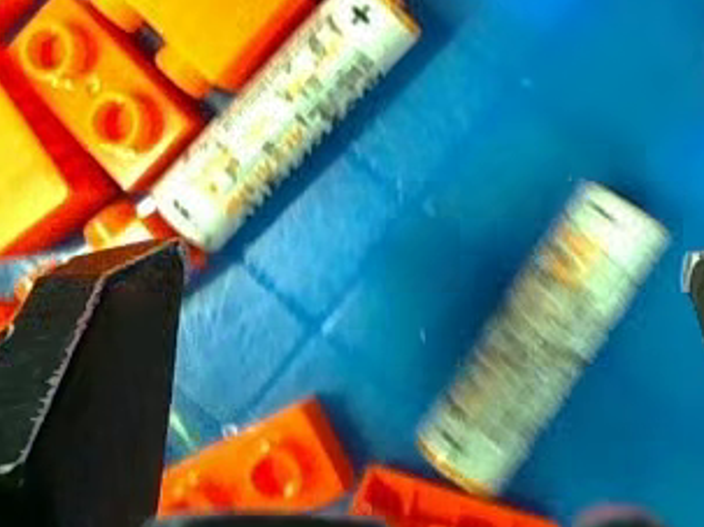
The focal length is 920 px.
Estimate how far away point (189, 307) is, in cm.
14.8
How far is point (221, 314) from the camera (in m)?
0.147
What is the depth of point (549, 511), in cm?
13.9
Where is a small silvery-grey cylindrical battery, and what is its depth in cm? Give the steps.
Location: (540, 337)
Endpoints: (448, 476), (631, 202)
Apparent size = sqrt((631 - 448)**2 + (476 - 202)**2) = 329 px
Real size ~ 4.8 cm
Distance from the camera = focal length * real size / apparent size = 920 * 4.8 / 329 = 13.4 cm
